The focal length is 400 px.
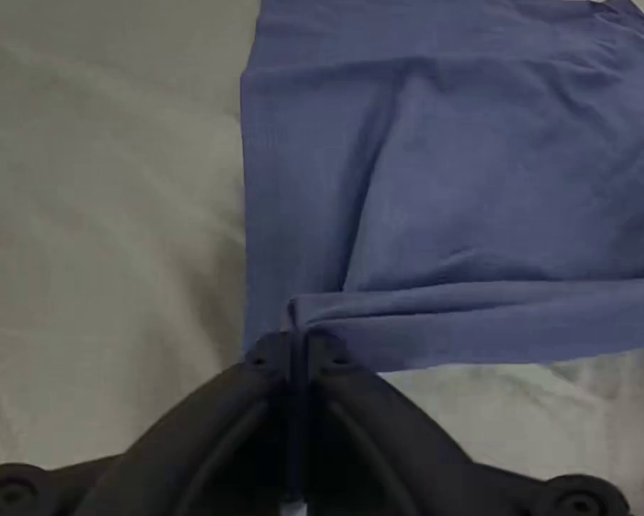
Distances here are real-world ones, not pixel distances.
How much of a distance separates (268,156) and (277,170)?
14mm

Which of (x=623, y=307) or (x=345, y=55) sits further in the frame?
(x=345, y=55)

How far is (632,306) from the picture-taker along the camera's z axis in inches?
6.71

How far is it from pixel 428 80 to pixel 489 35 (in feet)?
0.38

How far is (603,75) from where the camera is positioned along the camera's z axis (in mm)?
265

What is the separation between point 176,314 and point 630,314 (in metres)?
0.23

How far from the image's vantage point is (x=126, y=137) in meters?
0.25

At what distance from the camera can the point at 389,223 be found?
0.20 meters

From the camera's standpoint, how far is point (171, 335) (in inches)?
7.45

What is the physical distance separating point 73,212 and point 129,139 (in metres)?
0.07

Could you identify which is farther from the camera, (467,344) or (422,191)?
(422,191)

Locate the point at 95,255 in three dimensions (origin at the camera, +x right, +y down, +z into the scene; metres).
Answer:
(-0.126, 0.004, 0.204)

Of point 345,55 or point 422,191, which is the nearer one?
point 422,191

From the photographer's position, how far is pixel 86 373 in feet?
0.57

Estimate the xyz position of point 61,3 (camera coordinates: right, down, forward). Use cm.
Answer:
(-30.9, -28.1, 33.7)

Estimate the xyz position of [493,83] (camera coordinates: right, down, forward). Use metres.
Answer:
(0.126, -0.120, 0.254)

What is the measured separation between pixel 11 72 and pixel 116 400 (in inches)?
12.53

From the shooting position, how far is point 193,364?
18.3 cm

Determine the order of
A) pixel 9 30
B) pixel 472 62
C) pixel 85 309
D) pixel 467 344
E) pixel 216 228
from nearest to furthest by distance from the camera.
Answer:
1. pixel 467 344
2. pixel 85 309
3. pixel 216 228
4. pixel 472 62
5. pixel 9 30

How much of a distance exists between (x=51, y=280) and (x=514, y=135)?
0.963 feet

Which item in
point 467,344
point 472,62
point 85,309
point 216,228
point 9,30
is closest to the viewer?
point 467,344

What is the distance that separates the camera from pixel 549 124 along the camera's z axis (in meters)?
0.24

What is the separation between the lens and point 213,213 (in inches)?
8.83
